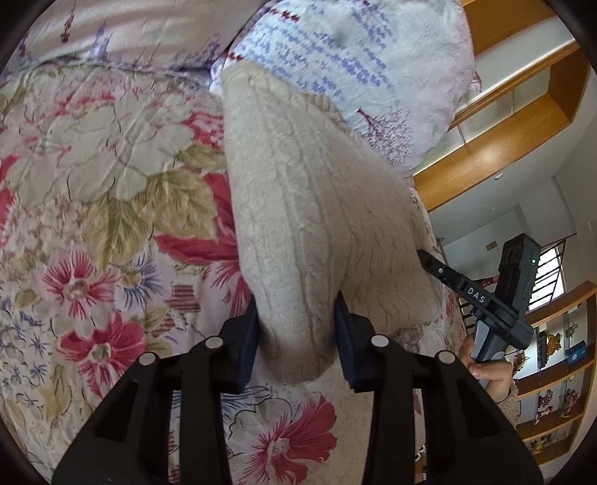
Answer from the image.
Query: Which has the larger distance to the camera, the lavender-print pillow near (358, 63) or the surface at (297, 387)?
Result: Checking the lavender-print pillow near (358, 63) against the surface at (297, 387), the farther from the camera turns out to be the lavender-print pillow near (358, 63).
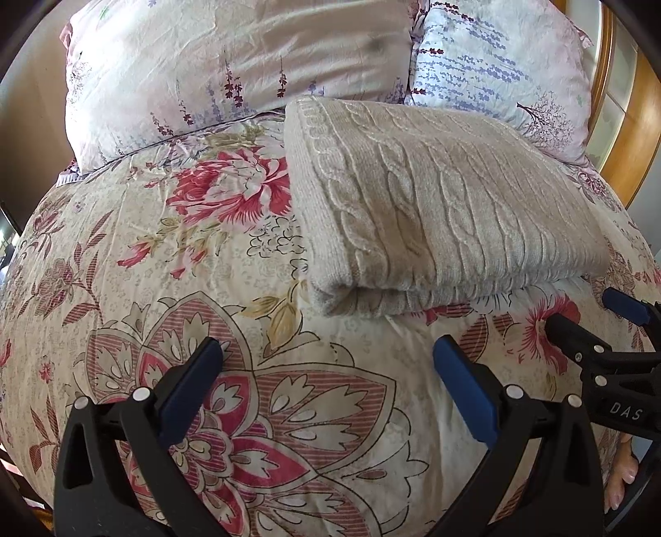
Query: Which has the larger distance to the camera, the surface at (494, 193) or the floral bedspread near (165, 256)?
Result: Checking the surface at (494, 193) against the floral bedspread near (165, 256), the farther from the camera turns out to be the floral bedspread near (165, 256).
